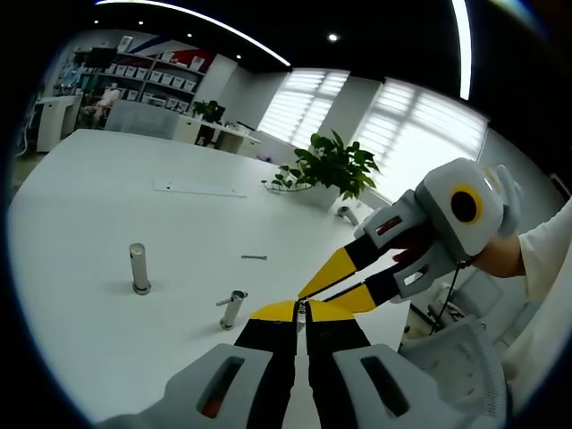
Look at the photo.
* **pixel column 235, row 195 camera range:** 553 mm
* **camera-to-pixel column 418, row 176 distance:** 2033 mm
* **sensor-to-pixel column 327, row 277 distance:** 128 mm
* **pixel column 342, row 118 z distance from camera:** 2675 mm
